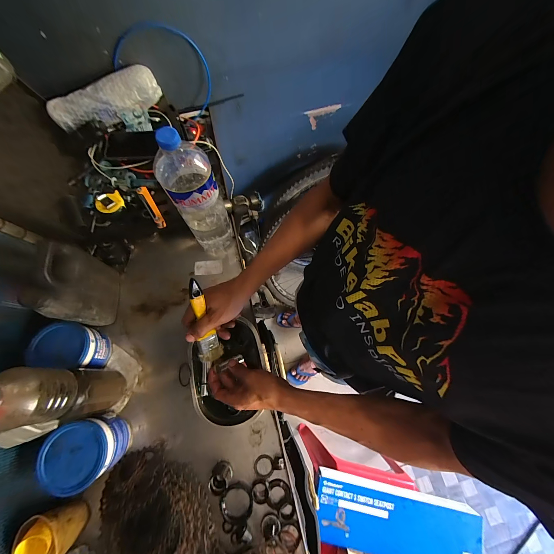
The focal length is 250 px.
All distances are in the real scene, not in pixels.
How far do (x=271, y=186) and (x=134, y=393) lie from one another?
968mm

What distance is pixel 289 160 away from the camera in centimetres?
103.4

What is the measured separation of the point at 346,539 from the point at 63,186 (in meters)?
1.213

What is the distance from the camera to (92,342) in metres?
0.479

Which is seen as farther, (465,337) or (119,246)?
(119,246)

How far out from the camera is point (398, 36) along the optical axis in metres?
0.749

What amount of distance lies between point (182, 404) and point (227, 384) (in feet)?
0.481

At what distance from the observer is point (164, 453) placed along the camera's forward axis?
488 millimetres

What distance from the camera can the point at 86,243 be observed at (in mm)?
586

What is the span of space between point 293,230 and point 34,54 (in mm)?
749

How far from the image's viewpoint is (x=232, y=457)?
488 mm

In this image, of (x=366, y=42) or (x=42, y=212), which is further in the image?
(x=366, y=42)

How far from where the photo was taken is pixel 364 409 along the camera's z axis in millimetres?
377

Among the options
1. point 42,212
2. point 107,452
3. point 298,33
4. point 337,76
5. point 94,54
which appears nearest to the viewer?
point 107,452

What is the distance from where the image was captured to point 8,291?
45.0 centimetres

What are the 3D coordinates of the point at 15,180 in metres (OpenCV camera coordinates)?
(-0.510, -0.188, 0.483)

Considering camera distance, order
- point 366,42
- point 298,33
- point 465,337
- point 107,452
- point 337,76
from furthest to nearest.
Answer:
1. point 337,76
2. point 366,42
3. point 298,33
4. point 107,452
5. point 465,337

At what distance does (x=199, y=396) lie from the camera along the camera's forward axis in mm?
505

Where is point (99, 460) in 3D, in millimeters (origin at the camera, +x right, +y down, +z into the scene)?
(-293, 302, 408)

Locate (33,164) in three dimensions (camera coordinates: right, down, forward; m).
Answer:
(-0.514, -0.236, 0.521)

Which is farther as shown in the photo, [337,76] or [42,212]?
[337,76]

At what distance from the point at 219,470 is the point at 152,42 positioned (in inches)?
35.74

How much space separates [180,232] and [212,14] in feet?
1.446
